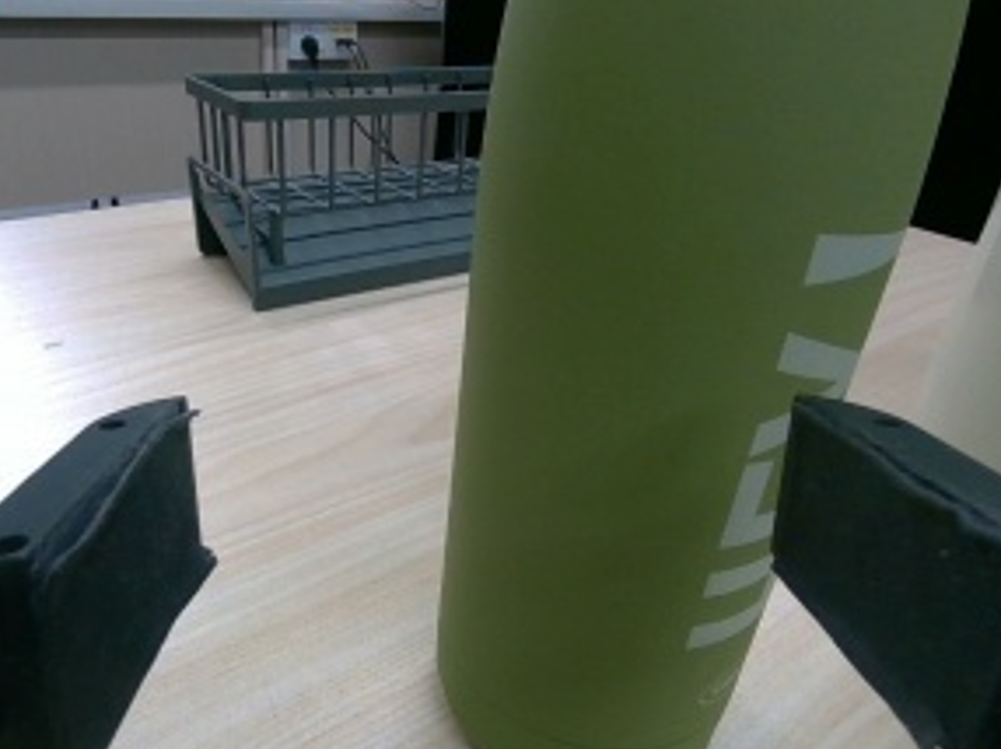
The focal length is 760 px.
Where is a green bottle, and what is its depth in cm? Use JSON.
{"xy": [722, 92], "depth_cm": 9.4}
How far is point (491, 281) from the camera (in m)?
0.124
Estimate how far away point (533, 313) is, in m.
0.117
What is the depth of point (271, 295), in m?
0.389
